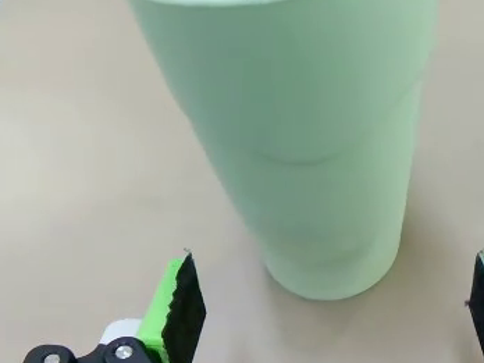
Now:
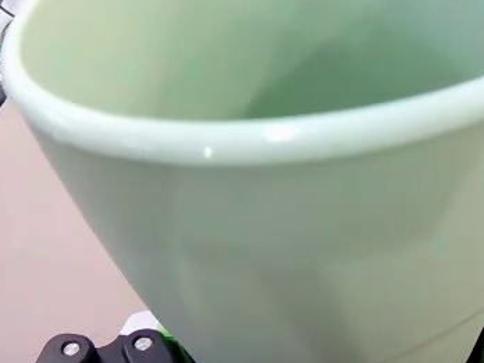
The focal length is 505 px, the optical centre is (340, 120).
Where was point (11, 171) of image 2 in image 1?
out of view
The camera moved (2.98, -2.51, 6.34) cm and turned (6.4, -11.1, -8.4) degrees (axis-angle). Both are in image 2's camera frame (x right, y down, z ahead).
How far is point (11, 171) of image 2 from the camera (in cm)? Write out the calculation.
Same point in image 1: out of view, so can't triangulate
Depth by eye ≈ 29.6 cm
